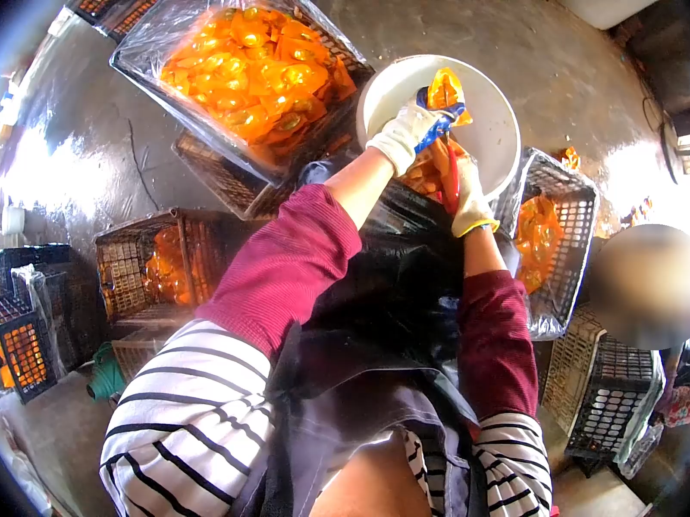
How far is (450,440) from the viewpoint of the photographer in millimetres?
175

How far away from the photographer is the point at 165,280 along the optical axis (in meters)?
0.775

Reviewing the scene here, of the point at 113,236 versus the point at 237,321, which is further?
the point at 113,236

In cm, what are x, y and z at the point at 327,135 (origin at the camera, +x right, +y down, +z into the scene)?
(-3.5, -23.3, 46.4)

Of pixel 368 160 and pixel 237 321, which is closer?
pixel 237 321

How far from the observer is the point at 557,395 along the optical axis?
69.4cm

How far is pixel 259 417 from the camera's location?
0.453 ft

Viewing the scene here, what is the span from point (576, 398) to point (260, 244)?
109.2 cm

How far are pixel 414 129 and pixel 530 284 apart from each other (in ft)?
2.156

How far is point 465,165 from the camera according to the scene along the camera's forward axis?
1.063 ft

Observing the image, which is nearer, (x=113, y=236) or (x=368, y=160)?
(x=368, y=160)

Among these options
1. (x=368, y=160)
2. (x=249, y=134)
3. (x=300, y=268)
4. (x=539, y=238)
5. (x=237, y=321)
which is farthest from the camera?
(x=539, y=238)

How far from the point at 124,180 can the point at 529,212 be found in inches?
58.60

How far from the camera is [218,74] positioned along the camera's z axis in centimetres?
40.0

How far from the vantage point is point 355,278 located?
1.218 feet

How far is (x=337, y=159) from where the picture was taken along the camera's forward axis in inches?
13.65

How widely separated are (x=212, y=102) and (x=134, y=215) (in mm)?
679

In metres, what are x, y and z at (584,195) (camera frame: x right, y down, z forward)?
(0.710, -0.183, 0.530)

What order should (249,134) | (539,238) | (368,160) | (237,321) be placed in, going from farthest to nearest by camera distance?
(539,238), (249,134), (368,160), (237,321)

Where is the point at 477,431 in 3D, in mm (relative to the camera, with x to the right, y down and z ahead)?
(121, 163, 185)

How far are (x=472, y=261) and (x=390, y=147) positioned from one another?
18.2 cm

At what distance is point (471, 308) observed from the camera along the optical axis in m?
0.311

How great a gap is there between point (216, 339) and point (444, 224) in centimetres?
33.1
